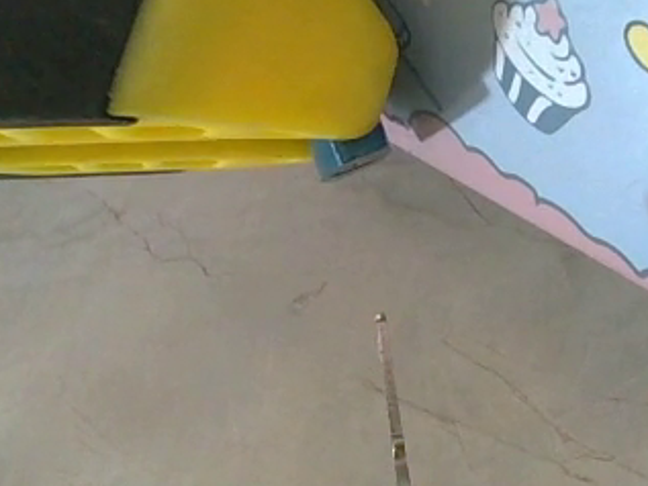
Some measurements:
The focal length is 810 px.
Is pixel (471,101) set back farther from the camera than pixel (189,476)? No
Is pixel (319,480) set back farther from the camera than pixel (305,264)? No
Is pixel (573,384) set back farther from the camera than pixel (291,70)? Yes
